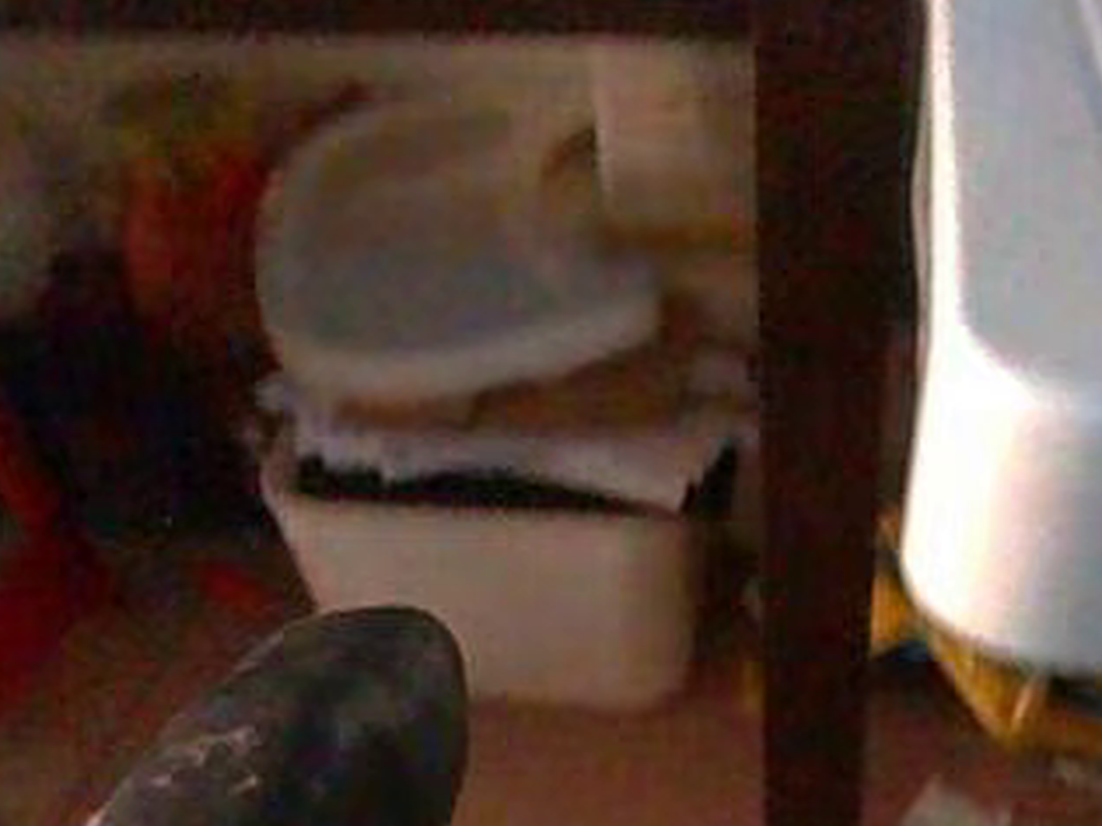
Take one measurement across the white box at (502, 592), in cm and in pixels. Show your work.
Real span ≈ 29.1 cm
Edge pixels: (296, 555), (692, 626)
Apparent span = √((692 − 296)² + (626 − 555)²) = 402 px
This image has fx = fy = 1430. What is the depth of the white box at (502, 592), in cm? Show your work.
Distance from the camera = focal length × real span / apparent span = 1430 × 29.1 / 402 = 103.5 cm
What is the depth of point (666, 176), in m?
1.041
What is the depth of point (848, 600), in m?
0.780
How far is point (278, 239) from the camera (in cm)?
108.8
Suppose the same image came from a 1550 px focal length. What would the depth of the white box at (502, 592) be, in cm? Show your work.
Distance from the camera = focal length × real span / apparent span = 1550 × 29.1 / 402 = 112.2 cm
